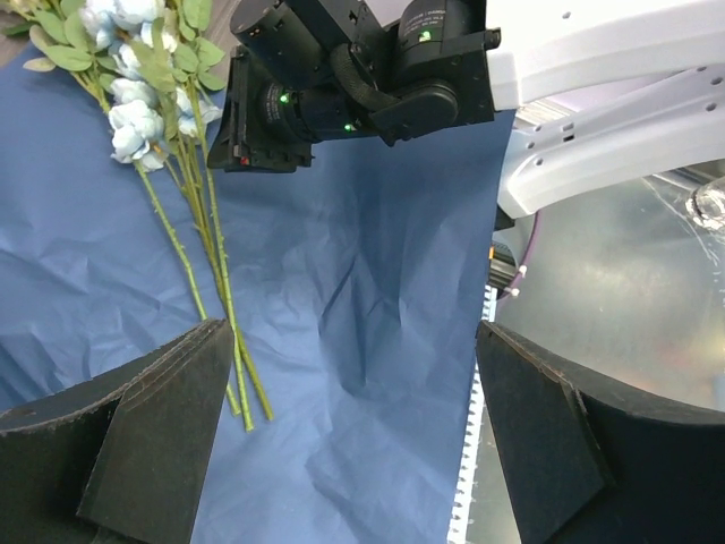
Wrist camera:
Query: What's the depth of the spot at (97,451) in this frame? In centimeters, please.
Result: Close to 7.3 cm.
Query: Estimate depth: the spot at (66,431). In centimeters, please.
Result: 6.5 cm from the camera.
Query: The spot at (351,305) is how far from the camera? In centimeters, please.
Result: Somewhere near 43.8 cm.
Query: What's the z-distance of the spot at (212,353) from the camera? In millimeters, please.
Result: Around 128 mm.
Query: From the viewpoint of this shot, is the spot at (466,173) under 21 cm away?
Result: No
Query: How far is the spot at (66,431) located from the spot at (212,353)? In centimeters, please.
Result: Just about 6.3 cm.
